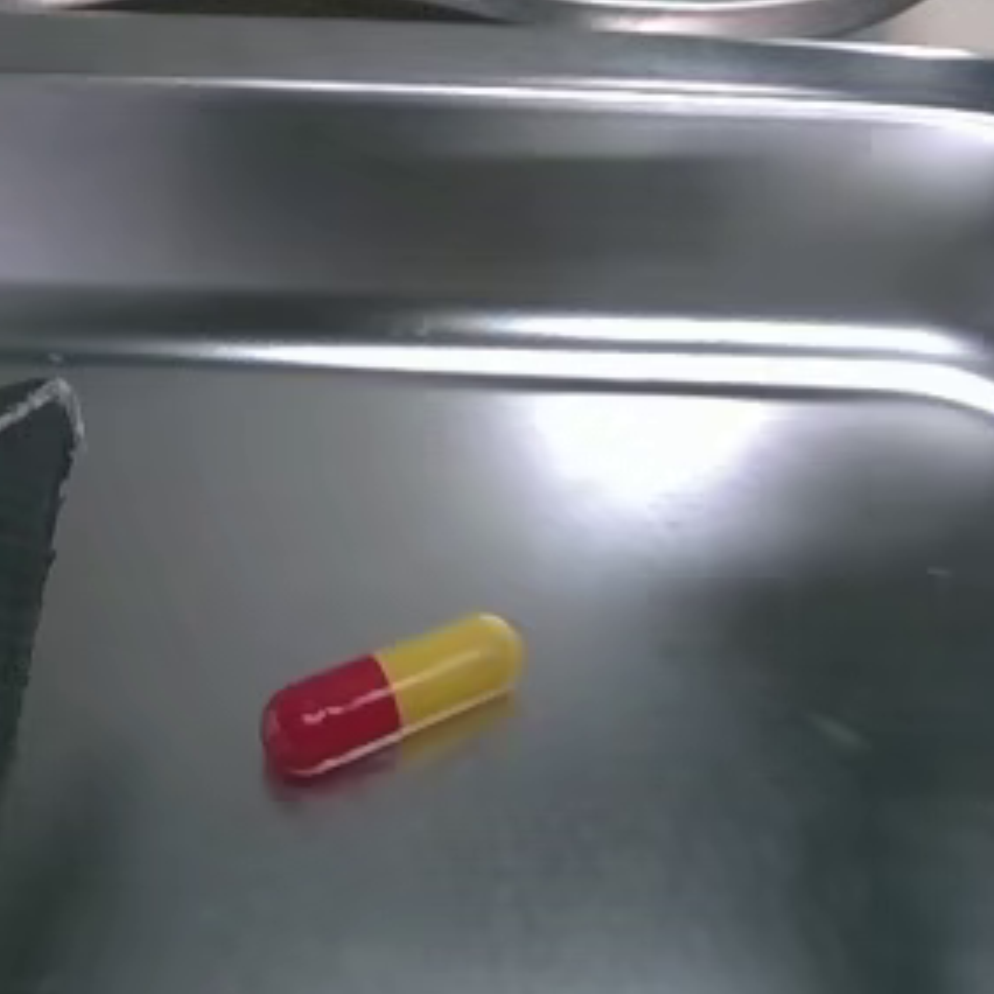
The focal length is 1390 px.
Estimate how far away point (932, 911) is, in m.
0.109
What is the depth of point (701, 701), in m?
0.122
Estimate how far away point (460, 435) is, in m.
0.141
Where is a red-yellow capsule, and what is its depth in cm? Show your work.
Position in the image: (393, 691)
Endpoints: (263, 748), (518, 642)
Span in pixels = √((518 - 263)² + (748 - 642)²) = 276 px
Physical span ≈ 2.4 cm
Distance from the camera = focal length · physical span / span in pixels = 1390 · 2.4 / 276 = 12.1 cm
